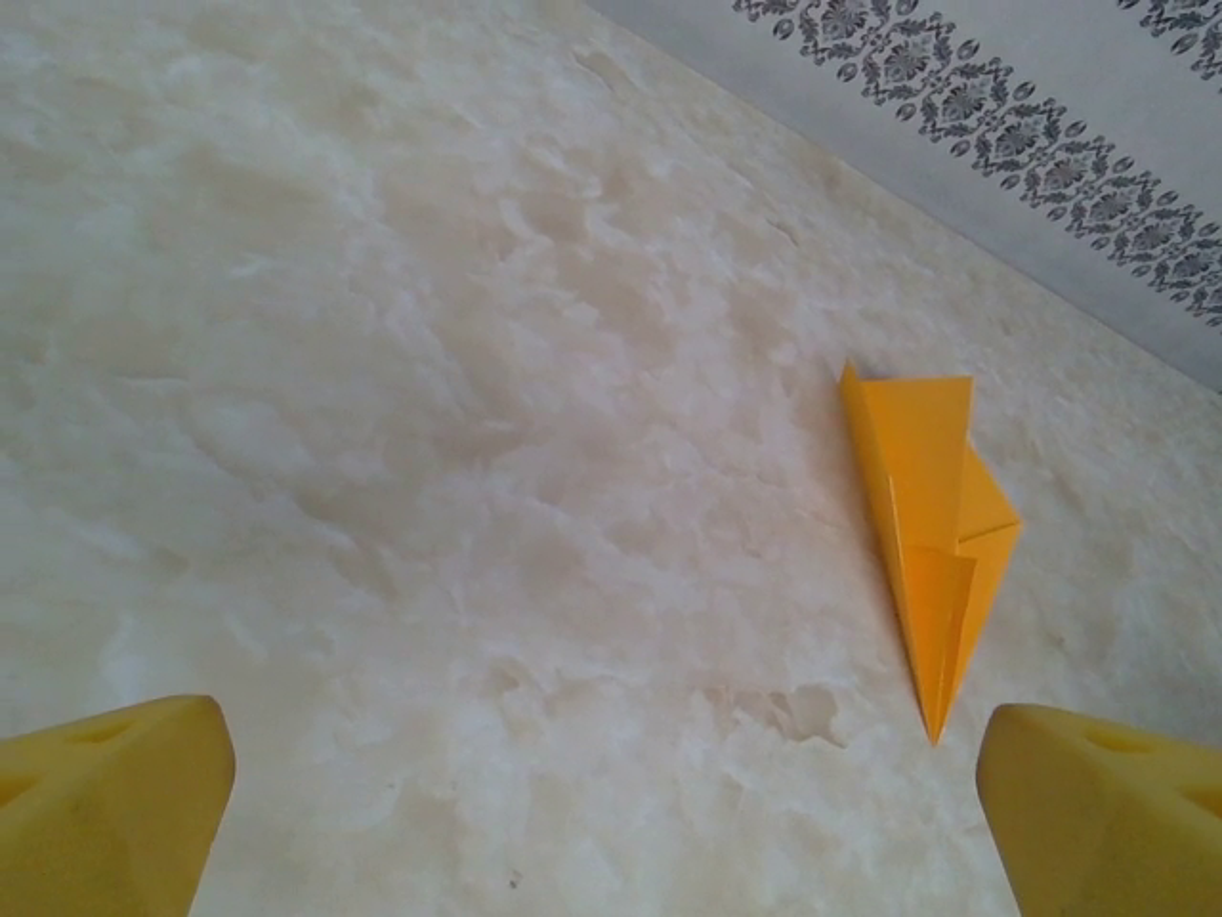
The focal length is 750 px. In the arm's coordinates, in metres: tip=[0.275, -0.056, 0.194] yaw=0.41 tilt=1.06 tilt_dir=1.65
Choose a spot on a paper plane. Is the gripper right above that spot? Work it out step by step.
Paper plane: at (948, 526)
Spot straight below the gripper: (310, 824)
Error right in the image ~ 0.290 m
Error up in the image ~ 0.151 m
Image right, in the arm's axes = (cos(yaw), sin(yaw)) = (cos(0.41), sin(0.41)) = (0.917, 0.399)
Image up, in the arm's axes = (-sin(yaw), cos(yaw)) = (-0.399, 0.917)
Move = error right * image right + error up * image up = 0.290 * (0.917, 0.399) + 0.151 * (-0.399, 0.917) = (0.206, 0.254) m
New position = tip + move = (0.275, -0.056) + (0.206, 0.254) = (0.481, 0.198) m
Distance to move = sqrt(0.206**2 + 0.254**2) = 0.327 m
Lined up (within 0.02 m)? 0.327 >= 0.02, so no
